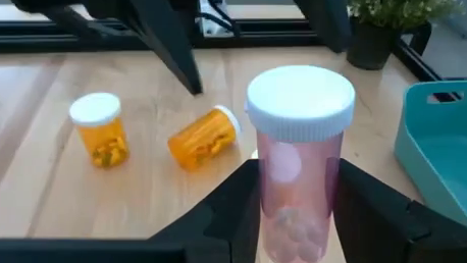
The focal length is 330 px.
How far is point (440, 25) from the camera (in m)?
2.91
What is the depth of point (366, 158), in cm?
37.5
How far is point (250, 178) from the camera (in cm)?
8.7
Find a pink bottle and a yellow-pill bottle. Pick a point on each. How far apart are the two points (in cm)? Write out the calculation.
Pink bottle: pixel (299, 96), depth ≈ 7.8 cm
Yellow-pill bottle: pixel (95, 109), depth ≈ 30.7 cm
Gap in the image plane ≈ 16.5 cm
Depth gap = 30.7 - 7.8 = 22.9 cm
Straight-line distance = sqrt(gap in the image plane^2 + depth gap^2) = sqrt(16.5^2 + 22.9^2) = 28.2 cm
